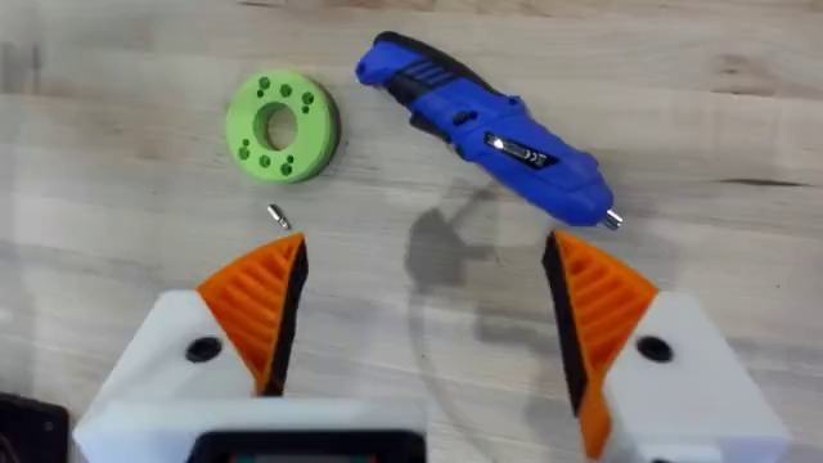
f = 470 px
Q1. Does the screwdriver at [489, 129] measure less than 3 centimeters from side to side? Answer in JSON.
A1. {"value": false}

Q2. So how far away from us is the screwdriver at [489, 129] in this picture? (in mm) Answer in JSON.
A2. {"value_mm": 312}

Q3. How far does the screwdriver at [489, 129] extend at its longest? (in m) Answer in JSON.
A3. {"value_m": 0.20}

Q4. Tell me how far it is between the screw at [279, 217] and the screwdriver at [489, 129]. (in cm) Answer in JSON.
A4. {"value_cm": 19}

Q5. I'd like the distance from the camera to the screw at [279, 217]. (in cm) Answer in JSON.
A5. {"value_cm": 39}

